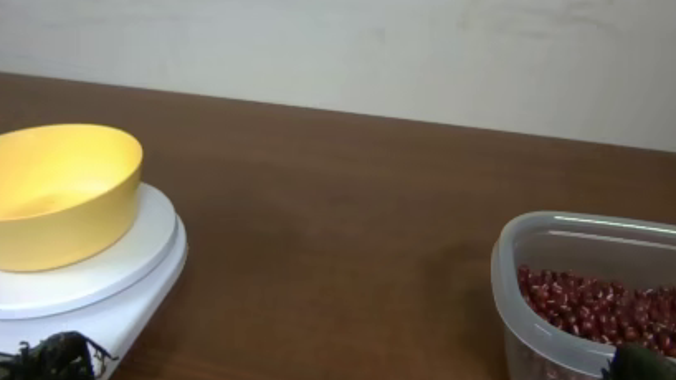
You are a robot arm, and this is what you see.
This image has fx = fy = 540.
**Question:** If this photo were flipped top-to-bottom, on which side would the bowl at pixel x=30, y=194 appear, right or left? Format: JSON
**Answer:** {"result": "left"}

**Question:** Which side of the bowl at pixel x=30, y=194 would you tap to send it away from the middle of the picture, left or right? Format: JSON
**Answer:** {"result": "right"}

